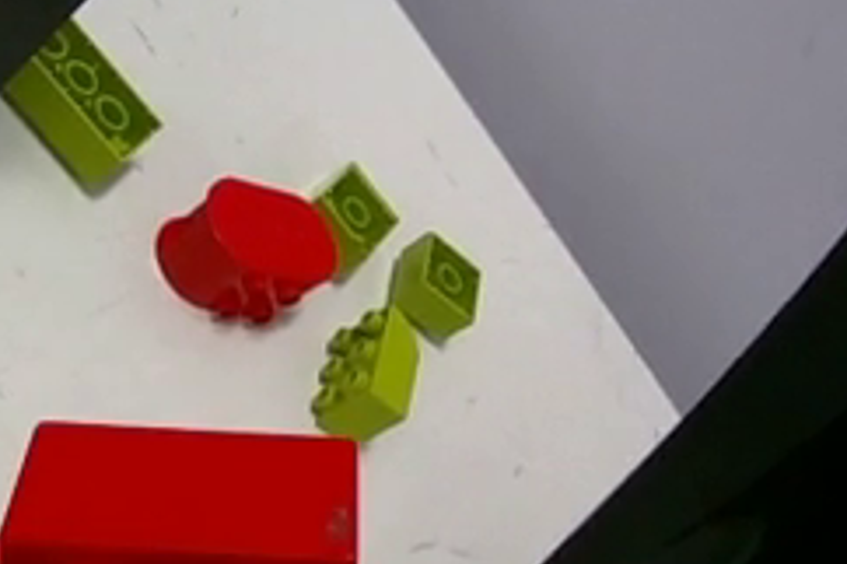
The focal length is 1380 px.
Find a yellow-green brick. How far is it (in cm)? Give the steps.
Location: (439, 285)
Edges: (402, 257), (473, 320)
Apparent span = sqrt((473 - 402)^2 + (320 - 257)^2) = 95 px
True span ≈ 4.0 cm
Distance from the camera = focal length * true span / apparent span = 1380 * 4.0 / 95 = 58.1 cm
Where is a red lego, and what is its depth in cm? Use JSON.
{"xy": [173, 562], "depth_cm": 12.1}
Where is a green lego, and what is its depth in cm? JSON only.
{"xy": [78, 106], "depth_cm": 48.4}
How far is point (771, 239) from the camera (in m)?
0.70
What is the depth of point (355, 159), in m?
0.61
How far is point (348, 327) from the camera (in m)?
0.55
